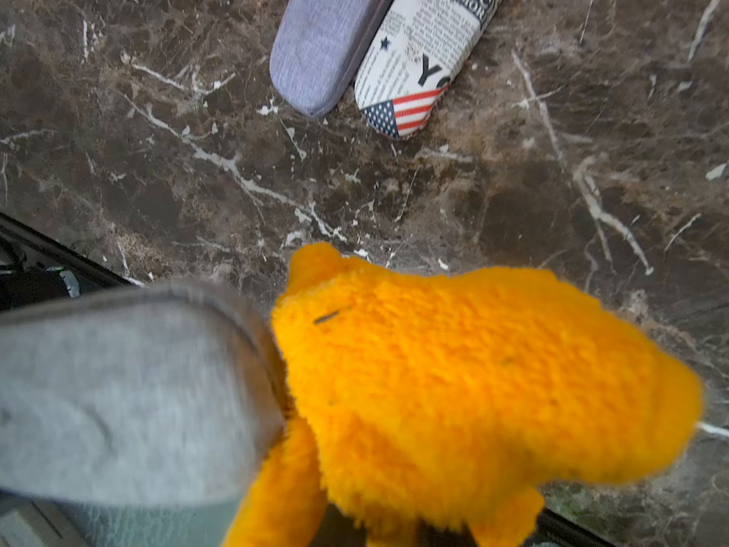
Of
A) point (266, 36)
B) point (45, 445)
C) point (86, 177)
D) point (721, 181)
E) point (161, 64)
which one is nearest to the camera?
point (45, 445)

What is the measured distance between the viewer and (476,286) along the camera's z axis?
0.202ft

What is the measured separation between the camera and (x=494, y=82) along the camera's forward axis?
22.0 centimetres

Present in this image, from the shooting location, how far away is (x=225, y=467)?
0.084 meters

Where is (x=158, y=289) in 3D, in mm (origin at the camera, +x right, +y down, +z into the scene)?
(-58, 4, 93)

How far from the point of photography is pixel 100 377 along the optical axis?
0.088 m

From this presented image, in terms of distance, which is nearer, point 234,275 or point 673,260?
point 673,260

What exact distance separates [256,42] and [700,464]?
0.478 meters

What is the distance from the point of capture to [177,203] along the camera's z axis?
360mm

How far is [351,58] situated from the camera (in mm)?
243

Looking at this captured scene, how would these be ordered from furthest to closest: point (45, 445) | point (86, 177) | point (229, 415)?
point (86, 177)
point (45, 445)
point (229, 415)

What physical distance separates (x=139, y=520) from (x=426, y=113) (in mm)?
575

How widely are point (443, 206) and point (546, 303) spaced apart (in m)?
0.194

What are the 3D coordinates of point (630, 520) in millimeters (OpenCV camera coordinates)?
(197, 171, 210)

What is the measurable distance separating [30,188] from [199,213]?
1.024ft

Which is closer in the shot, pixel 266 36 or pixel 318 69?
pixel 318 69

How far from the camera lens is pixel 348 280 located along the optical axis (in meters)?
0.068

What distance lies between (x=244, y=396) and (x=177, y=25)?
0.402 meters

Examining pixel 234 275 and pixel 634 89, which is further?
pixel 234 275

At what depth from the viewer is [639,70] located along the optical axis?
185 millimetres

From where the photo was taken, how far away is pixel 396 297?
0.061 m

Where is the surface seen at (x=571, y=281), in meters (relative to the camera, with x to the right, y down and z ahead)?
(0.152, 0.006, 0.211)

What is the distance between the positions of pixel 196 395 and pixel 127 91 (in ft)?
1.408
